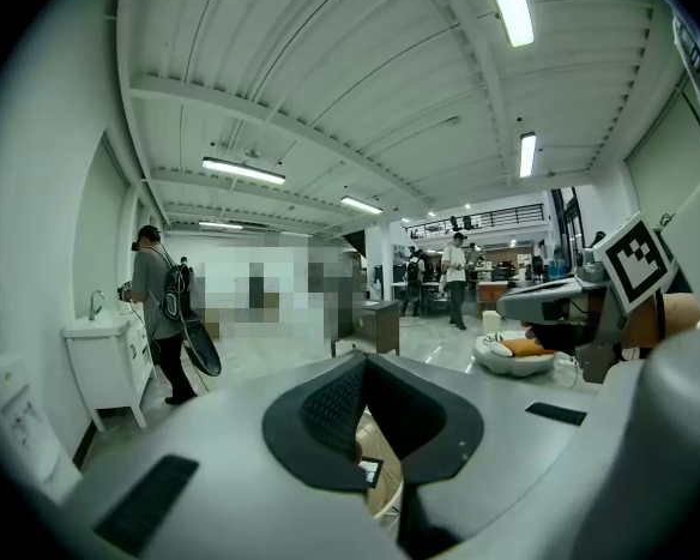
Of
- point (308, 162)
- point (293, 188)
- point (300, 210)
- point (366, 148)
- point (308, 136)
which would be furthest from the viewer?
point (300, 210)

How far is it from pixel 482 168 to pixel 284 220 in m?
5.363

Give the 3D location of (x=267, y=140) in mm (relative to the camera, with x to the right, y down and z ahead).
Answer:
(-1163, -1888, 2006)

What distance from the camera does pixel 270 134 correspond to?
1.896 m

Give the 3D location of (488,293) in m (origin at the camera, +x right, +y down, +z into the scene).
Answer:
(3.037, 0.328, 3.382)

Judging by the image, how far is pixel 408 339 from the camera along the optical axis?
115.68 inches

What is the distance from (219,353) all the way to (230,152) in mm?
3106

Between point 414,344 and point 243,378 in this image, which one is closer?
point 243,378

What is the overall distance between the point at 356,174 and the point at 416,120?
1.573 metres

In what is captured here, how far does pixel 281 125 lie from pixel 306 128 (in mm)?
345

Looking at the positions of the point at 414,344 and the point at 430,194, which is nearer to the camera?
the point at 414,344

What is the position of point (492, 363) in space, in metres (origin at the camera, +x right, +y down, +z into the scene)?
(1.472, 0.912, 1.512)

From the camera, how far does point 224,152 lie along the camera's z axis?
2.082 m

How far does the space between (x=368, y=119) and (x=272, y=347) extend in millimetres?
3641

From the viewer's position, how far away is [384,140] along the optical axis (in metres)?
2.151

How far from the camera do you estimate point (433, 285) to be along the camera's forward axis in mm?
4368

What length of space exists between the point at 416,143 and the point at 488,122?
105.7 cm

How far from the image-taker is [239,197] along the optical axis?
3641 millimetres

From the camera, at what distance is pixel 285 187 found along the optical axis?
348.2 cm

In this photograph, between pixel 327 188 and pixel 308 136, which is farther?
pixel 327 188

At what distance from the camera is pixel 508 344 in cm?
139.9

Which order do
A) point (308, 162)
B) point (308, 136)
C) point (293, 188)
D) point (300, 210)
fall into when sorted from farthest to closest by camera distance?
point (300, 210) → point (293, 188) → point (308, 162) → point (308, 136)

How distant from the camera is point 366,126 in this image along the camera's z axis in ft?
6.132
